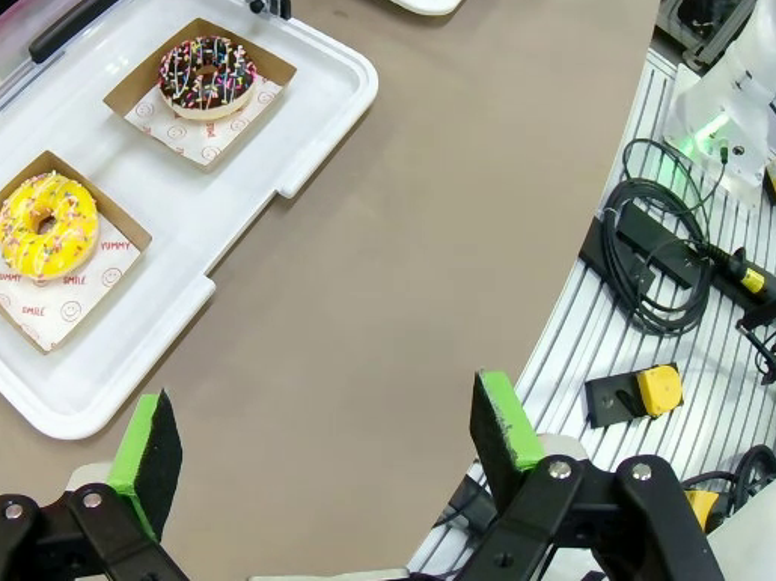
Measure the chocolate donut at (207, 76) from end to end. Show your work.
Actual size: about 9.0 cm
Endpoints: (158, 78), (253, 78)
Size in the image = 253 - 158 = 95 px
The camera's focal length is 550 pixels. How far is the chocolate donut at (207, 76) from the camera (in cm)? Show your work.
Depth = focal length * actual size / size in the image = 550 * 9.0 / 95 = 52.1 cm
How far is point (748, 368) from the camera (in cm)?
60.4
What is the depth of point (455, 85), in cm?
57.0
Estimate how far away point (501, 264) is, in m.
0.48
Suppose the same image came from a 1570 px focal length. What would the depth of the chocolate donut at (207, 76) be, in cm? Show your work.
Depth = focal length * actual size / size in the image = 1570 * 9.0 / 95 = 148.7 cm
